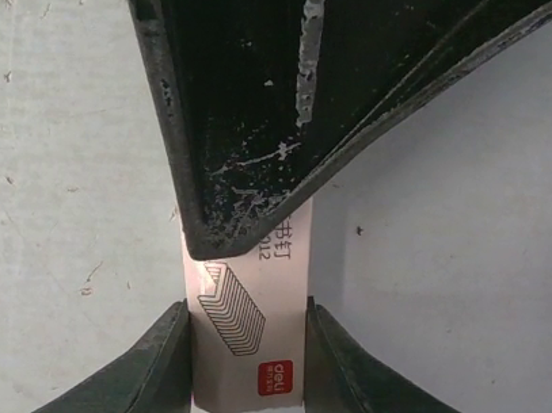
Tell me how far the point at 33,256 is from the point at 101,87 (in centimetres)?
4.7

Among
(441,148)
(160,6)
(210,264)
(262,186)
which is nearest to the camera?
(160,6)

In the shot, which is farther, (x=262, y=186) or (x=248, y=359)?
(x=248, y=359)

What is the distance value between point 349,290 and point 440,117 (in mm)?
49

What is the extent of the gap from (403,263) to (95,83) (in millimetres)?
89

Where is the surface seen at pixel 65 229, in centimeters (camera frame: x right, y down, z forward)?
(-5.4, 0.6, 14.6)

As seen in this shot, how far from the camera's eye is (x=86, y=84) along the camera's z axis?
0.460 ft

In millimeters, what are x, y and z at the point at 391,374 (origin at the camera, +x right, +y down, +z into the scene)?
(19, 28, 97)

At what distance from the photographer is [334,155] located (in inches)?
4.15

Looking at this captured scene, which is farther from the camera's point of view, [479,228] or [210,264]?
[479,228]

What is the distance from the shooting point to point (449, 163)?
149 millimetres

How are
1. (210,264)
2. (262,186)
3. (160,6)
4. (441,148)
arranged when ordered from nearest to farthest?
(160,6) → (262,186) → (210,264) → (441,148)

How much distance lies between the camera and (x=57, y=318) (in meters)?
0.151

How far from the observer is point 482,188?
0.496 ft

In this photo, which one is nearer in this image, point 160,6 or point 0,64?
point 160,6

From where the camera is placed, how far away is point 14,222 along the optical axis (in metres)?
0.145

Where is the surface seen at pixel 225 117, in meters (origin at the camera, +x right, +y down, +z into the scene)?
(-0.008, -0.014, 0.096)

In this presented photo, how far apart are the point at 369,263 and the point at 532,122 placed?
5.3cm

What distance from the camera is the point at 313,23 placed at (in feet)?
0.288

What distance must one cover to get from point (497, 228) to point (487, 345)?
3.3cm

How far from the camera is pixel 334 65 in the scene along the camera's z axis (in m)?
0.093

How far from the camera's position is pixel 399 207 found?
151 millimetres
